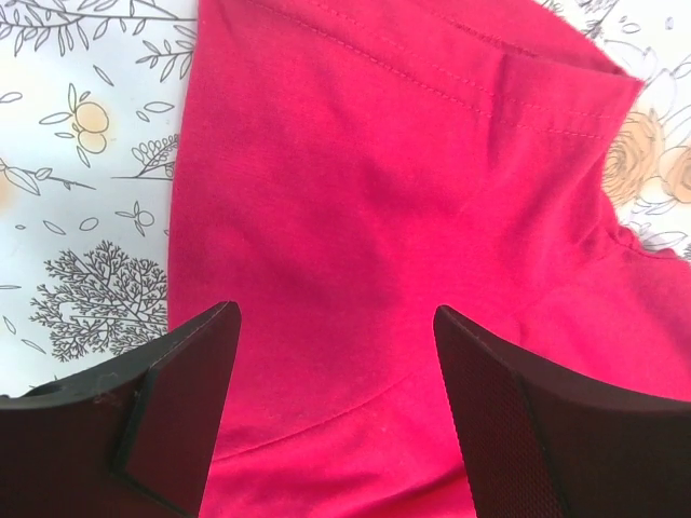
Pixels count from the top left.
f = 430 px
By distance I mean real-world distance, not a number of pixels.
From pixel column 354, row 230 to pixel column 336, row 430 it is 9 cm.
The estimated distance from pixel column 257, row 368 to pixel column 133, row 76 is 12 cm.
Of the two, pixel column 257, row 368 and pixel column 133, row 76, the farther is pixel column 257, row 368.
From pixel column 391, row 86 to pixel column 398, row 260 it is 6 cm.
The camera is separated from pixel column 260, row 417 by 18 cm.
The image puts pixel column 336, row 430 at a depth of 19 cm.
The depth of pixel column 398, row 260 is 17 cm.
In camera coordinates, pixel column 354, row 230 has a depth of 16 cm.
